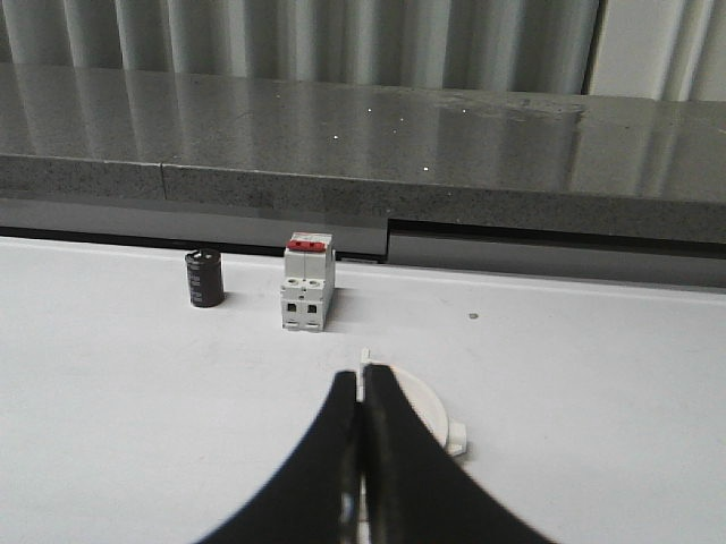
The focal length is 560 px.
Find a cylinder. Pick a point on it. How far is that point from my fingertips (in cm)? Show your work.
Where the fingertips would meet: at (373, 412), depth ~ 11.7 cm
Cylinder: at (202, 261), depth ~ 49.2 cm
Forward = object depth - fingertip depth = 49.2 - 11.7 = 37.5 cm
Right of the fingertips ~ -14.1 cm
Down from the fingertips ~ -3.0 cm
Straight-line distance = sqrt(forward**2 + right**2 + down**2) = sqrt(37.5**2 + (-14.1)**2 + (-3.0)**2) = 40.2 cm
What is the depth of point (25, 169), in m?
0.592
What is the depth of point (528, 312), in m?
0.523
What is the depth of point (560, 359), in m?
0.458
